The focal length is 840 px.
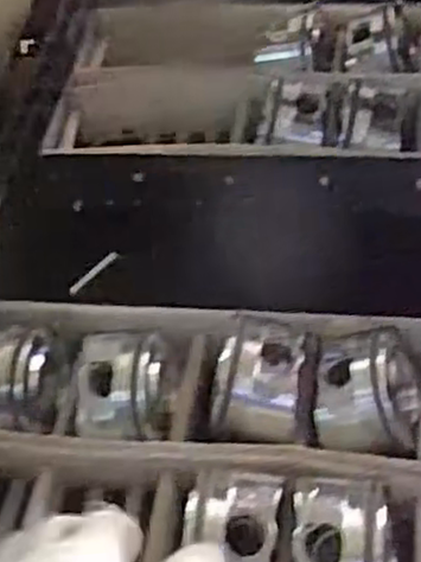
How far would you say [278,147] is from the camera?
0.720 meters

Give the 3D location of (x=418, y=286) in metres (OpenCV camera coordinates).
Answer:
(0.172, 0.004, 0.690)

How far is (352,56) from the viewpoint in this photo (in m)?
0.777

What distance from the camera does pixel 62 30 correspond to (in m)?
0.909

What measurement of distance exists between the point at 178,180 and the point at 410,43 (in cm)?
25.8

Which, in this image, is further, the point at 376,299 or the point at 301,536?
the point at 376,299

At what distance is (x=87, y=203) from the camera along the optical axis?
79.0 centimetres

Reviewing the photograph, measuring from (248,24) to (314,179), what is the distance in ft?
0.800

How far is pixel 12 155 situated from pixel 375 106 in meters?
0.358

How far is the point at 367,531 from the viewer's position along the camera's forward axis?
1.432ft

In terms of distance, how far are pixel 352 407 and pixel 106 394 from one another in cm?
15.8

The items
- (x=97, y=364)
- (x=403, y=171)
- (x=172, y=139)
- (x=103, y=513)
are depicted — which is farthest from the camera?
(x=172, y=139)

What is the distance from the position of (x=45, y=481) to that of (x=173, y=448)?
89 mm

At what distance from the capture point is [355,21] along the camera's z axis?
30.85 inches

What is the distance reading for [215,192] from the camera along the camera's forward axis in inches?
29.50

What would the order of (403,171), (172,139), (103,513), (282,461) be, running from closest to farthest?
(103,513) < (282,461) < (403,171) < (172,139)

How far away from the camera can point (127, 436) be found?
523mm

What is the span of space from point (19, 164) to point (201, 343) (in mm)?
350

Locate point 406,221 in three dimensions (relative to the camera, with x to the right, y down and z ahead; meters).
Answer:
(0.161, -0.049, 0.692)

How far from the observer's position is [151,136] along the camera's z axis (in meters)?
0.837

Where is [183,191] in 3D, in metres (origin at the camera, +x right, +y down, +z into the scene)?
(-0.024, -0.080, 0.758)

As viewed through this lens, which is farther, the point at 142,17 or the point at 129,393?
the point at 142,17

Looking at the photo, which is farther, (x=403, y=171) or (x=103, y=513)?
(x=403, y=171)
